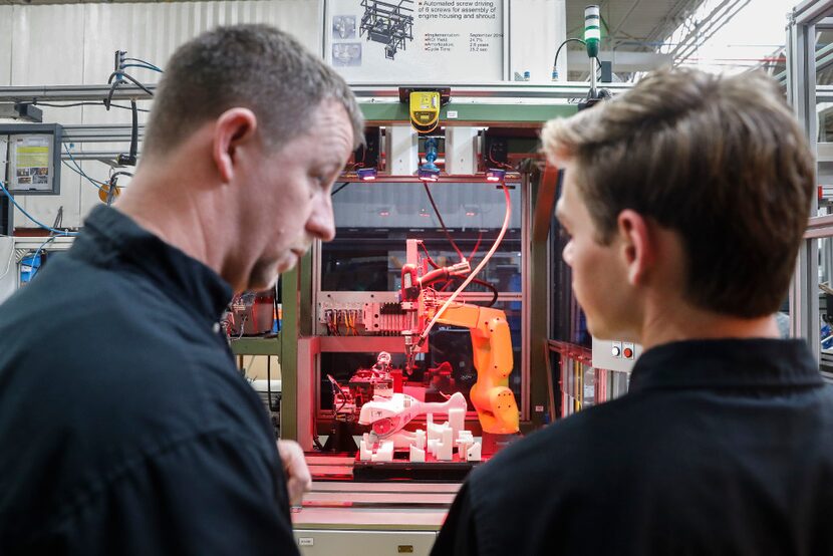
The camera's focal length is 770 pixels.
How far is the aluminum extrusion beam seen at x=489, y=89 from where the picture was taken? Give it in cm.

265.3

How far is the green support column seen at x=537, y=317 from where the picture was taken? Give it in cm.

340.2

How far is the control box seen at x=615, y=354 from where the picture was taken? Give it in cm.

245.6

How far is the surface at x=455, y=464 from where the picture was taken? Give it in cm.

272.2

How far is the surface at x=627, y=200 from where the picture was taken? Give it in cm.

122.7

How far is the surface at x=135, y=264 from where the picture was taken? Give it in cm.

124.8

